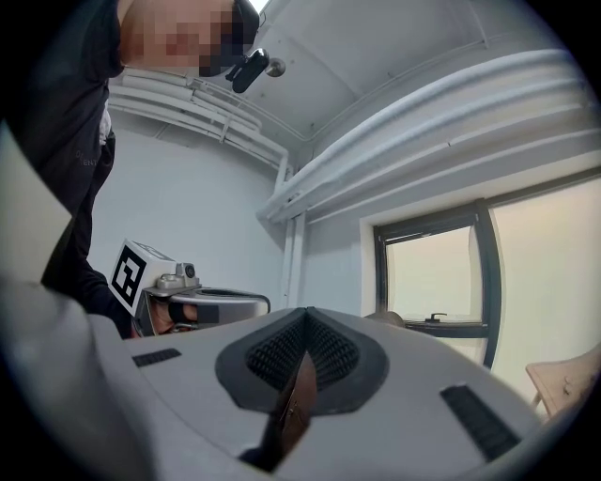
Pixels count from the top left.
> Order pixel [336, 156] and pixel [213, 207] by distance to the camera: which is closest? Answer in a sentence.
For pixel [336, 156] versus pixel [213, 207], closer to the camera is pixel [336, 156].
> Pick the nearer of pixel [424, 310] and pixel [301, 234]. Answer in a sentence.
From the camera's viewpoint, the closer of pixel [424, 310] and pixel [301, 234] is pixel [424, 310].
> How far off is pixel [342, 175] from whoever took this picture? Answer in a sentence.
Seen from the camera, pixel [342, 175] lies at a depth of 0.967 m.
> Let me know the depth of pixel [403, 161]. Answer in a sentence.
Measured from the camera, pixel [403, 161] is 0.705 m away.
> Let me check the distance from pixel [336, 156] to pixel [213, 207]. Answer in a sentence.
The distance separating pixel [336, 156] and pixel [213, 207] is roughly 1.442 m.
> I want to know how far pixel [219, 118] is from pixel [403, 161]. Answer in a sentence.
The vector from pixel [219, 118] to pixel [403, 161] has a length of 1.779 m.
> Range to pixel [219, 118]? Answer in a sentence.
Pixel [219, 118] lies at roughly 1.122 m from the camera.
> What distance separates pixel [342, 175] from pixel [424, 310]? Answer in a sentence.
As the crow flies, pixel [342, 175] to pixel [424, 310] is 1.239 m.
